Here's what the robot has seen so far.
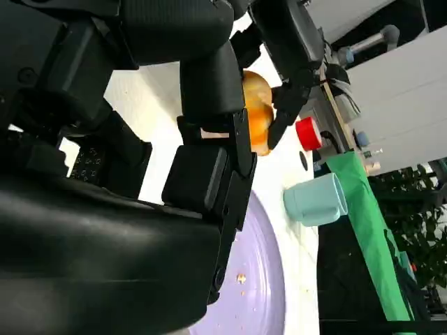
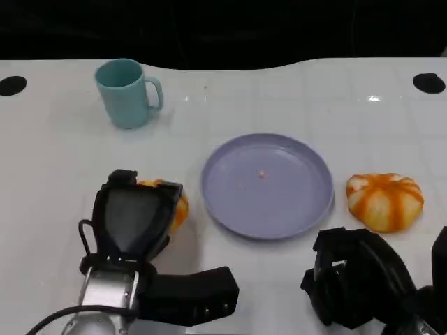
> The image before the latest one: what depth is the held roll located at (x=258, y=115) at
23 cm
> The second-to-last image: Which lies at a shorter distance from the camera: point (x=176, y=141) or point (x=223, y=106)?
Point (x=223, y=106)
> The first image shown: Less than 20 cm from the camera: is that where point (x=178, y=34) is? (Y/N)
Y
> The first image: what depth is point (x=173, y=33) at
7 cm
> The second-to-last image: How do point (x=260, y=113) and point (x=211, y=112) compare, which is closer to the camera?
Point (x=211, y=112)
